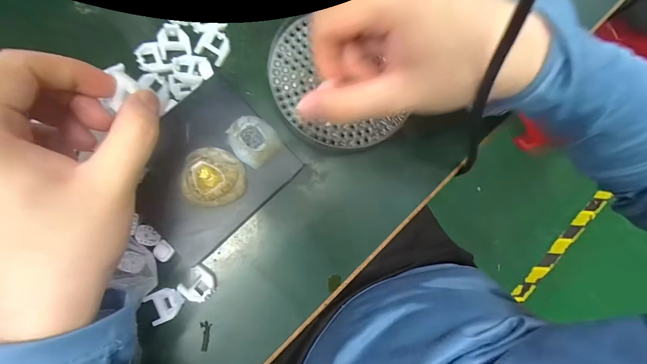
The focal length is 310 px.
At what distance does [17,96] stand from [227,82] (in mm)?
124

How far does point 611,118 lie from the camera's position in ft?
0.645

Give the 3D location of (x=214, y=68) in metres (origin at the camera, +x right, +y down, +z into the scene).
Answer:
(-0.084, -0.087, 0.240)

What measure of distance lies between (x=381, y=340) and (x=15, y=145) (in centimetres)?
30.2

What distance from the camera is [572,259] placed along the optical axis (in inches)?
43.40

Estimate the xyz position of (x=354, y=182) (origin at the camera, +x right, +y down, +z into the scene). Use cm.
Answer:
(4.1, 0.1, 41.0)

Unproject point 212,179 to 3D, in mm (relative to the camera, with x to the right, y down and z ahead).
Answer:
(-74, -2, 209)

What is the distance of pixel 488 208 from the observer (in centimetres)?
110.4

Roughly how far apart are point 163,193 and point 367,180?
10.23 inches

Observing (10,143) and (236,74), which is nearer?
(10,143)

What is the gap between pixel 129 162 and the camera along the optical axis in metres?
0.152

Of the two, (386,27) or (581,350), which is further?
(581,350)

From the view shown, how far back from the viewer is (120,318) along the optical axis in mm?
160

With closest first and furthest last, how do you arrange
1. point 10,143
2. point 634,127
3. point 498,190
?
point 10,143, point 634,127, point 498,190

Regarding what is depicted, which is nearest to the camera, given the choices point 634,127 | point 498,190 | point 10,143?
point 10,143

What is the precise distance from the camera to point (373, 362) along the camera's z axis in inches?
11.39

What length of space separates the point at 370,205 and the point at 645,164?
258 millimetres

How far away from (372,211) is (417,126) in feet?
0.617

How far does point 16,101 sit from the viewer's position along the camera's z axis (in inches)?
5.28

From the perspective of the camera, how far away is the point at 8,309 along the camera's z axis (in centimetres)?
12.6

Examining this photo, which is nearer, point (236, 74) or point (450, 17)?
point (450, 17)

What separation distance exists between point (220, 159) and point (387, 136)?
12.7 centimetres

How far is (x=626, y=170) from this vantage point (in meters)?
0.250
